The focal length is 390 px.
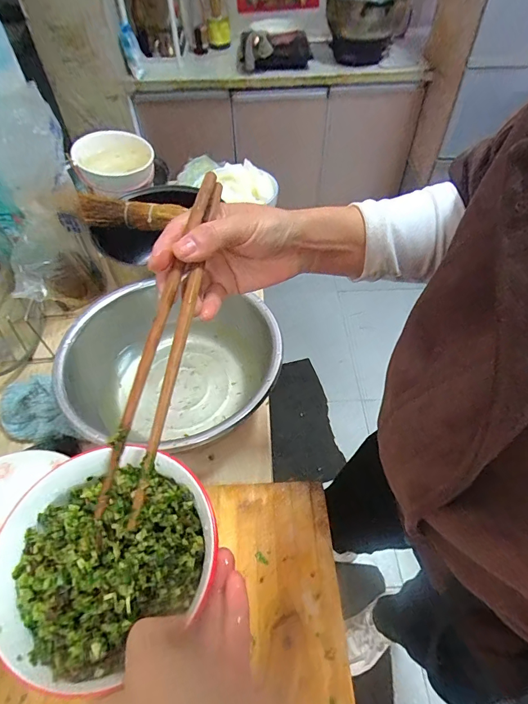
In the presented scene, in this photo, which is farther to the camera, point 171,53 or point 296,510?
point 171,53

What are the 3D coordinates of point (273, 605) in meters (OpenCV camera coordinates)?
(0.010, 0.255, 0.388)

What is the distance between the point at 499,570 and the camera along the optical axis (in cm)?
15.0

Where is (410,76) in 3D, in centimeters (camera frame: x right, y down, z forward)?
(60.3, -113.0, 158.8)

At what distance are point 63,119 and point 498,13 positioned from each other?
134.5 cm

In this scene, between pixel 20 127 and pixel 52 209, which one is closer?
pixel 20 127

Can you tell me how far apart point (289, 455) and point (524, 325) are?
1154 millimetres

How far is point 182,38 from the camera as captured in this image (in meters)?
1.488

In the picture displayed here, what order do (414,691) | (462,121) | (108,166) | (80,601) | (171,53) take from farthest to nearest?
(171,53) → (462,121) → (414,691) → (108,166) → (80,601)

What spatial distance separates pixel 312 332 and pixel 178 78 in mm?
1100

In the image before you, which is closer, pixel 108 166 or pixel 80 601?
pixel 80 601

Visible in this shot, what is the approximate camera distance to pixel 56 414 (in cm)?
51.7

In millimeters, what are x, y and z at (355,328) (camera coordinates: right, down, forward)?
(357, -91, 1506)

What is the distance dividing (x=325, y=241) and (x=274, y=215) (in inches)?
1.84

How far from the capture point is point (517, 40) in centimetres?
115.2

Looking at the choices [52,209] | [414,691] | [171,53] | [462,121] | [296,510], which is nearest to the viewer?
[296,510]

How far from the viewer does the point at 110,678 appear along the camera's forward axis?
19.0 cm

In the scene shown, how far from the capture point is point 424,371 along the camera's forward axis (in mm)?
217

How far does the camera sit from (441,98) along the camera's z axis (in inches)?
57.42

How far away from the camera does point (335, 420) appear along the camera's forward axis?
4.381ft

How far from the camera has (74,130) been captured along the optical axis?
4.391 feet

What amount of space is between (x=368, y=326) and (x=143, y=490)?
1.409 m

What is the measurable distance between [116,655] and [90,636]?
0.055ft
